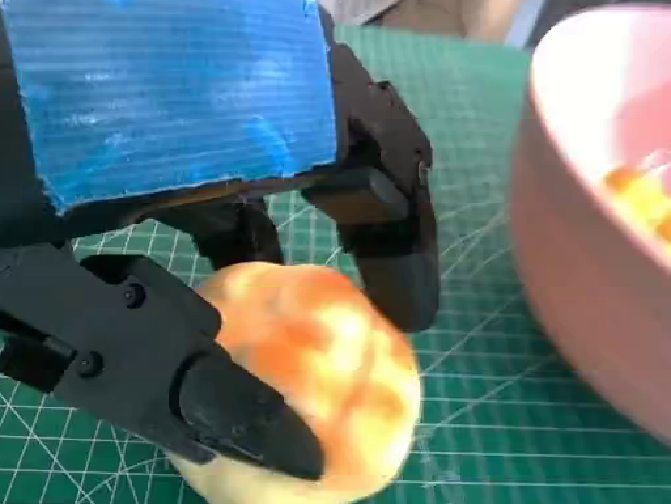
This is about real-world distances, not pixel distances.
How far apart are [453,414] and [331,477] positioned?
80 millimetres

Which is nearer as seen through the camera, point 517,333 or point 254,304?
point 254,304

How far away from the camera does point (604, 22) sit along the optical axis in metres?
0.200

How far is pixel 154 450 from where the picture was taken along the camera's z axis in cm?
16.0

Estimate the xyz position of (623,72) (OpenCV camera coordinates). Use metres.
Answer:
(0.124, -0.077, 0.218)

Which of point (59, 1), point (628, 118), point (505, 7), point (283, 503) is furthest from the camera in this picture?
point (505, 7)

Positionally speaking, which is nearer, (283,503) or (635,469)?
(283,503)

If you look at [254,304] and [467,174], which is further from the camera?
[467,174]

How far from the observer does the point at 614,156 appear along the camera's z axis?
0.235 metres

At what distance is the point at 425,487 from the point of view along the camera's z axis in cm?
16.6

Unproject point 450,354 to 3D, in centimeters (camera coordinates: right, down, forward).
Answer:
(4.5, 4.0, 20.1)

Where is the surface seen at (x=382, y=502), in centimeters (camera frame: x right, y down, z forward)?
(1.5, 7.8, 16.1)

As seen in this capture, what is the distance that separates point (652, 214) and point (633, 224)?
88 mm

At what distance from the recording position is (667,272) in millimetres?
121

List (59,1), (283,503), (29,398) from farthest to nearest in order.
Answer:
1. (29,398)
2. (283,503)
3. (59,1)

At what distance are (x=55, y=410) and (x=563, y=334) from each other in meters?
0.168

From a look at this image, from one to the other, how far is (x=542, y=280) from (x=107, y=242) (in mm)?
170

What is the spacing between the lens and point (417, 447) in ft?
0.573

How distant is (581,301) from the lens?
0.506ft

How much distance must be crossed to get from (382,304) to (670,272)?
6.9cm

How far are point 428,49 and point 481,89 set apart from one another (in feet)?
0.183

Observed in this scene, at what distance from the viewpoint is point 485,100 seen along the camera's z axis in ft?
1.103

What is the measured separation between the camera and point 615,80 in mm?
219
